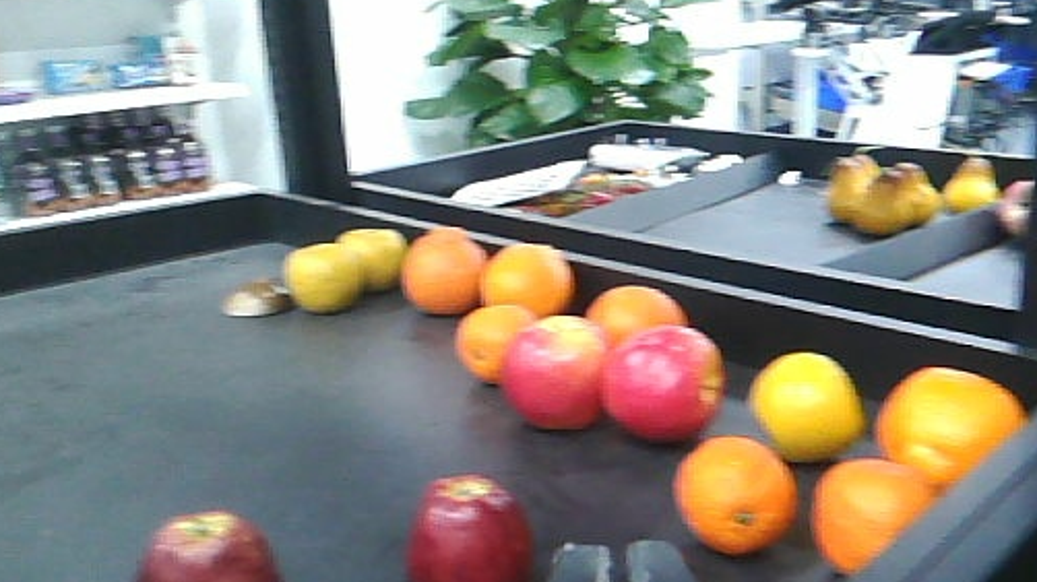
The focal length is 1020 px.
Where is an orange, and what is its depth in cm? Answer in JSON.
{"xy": [736, 492], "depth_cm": 62.9}
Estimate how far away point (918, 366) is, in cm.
86.2
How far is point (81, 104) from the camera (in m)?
2.697
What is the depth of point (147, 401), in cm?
91.4
